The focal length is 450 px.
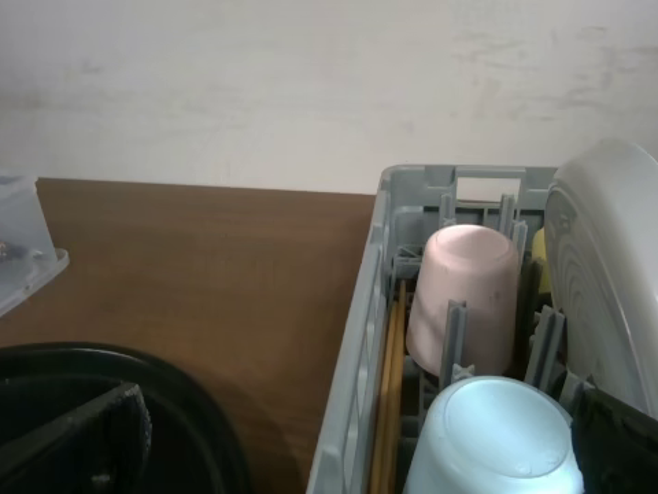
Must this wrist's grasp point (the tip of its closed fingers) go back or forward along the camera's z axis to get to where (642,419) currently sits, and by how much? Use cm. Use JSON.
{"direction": "back", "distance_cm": 2.2}

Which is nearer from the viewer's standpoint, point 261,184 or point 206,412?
point 206,412

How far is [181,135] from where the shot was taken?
26.47 inches

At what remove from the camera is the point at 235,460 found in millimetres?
266

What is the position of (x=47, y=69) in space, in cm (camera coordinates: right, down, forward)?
(-41.4, -26.2, 67.8)

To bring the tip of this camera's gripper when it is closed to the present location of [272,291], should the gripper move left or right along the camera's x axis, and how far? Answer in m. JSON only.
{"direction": "left", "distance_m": 0.061}

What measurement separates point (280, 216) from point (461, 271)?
0.368 meters

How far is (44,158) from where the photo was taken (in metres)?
0.762

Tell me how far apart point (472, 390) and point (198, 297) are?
325 mm

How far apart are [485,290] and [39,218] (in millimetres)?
437

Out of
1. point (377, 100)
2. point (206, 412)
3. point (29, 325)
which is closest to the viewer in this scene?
point (206, 412)

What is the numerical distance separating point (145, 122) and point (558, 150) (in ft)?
1.902

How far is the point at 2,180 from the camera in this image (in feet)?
1.547

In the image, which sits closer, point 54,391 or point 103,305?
point 54,391

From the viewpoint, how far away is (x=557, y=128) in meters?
0.526

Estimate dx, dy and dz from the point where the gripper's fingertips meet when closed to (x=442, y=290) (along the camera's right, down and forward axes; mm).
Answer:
(64, -8, 175)

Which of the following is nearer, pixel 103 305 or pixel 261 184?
pixel 103 305

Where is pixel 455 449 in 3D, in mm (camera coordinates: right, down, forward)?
(45, 71, 154)

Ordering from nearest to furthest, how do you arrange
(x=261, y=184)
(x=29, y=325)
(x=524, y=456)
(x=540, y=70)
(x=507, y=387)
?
1. (x=524, y=456)
2. (x=507, y=387)
3. (x=29, y=325)
4. (x=540, y=70)
5. (x=261, y=184)

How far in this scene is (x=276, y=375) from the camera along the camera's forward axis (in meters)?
0.343

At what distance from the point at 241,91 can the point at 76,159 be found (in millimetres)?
328

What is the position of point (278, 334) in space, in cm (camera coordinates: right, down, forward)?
(-4.2, 7.5, 38.6)

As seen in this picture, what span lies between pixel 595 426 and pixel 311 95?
22.21 inches

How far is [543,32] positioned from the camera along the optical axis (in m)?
0.483

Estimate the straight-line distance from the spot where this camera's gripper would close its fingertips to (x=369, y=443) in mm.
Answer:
165

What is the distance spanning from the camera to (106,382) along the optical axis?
1.132ft

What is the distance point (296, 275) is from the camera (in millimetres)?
467
